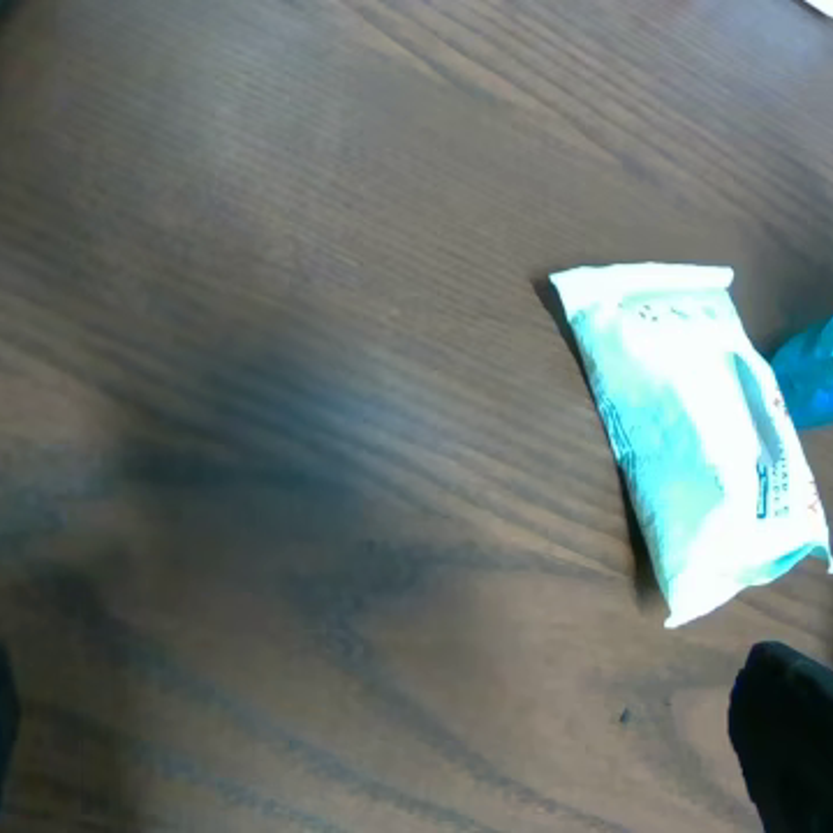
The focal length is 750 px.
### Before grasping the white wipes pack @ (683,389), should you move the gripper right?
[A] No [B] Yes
[B] Yes

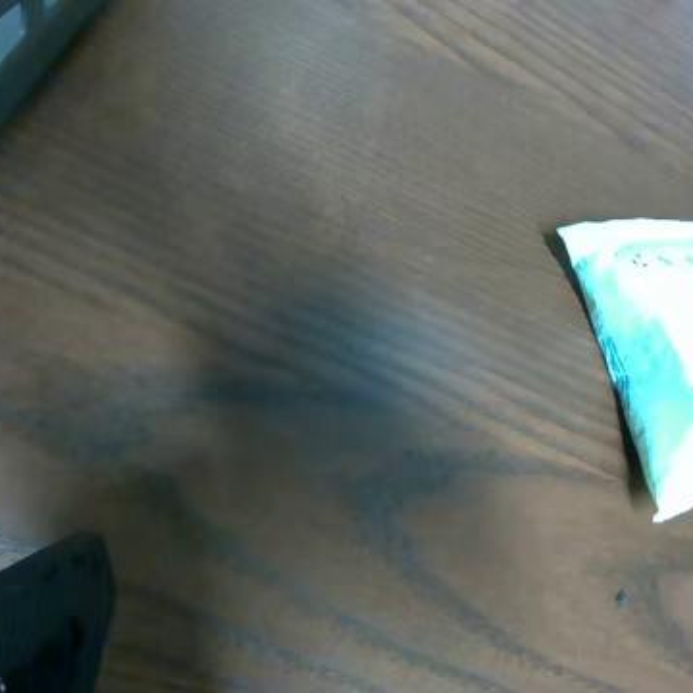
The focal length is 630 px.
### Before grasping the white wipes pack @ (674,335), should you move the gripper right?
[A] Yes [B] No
[A] Yes

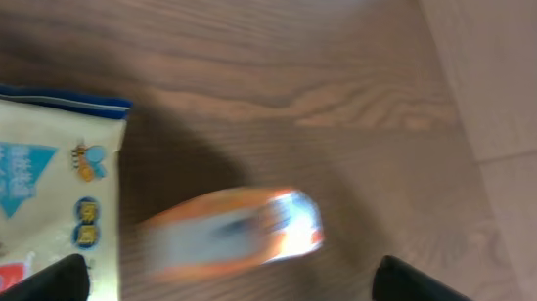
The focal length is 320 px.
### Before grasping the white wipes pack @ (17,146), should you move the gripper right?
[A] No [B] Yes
[A] No

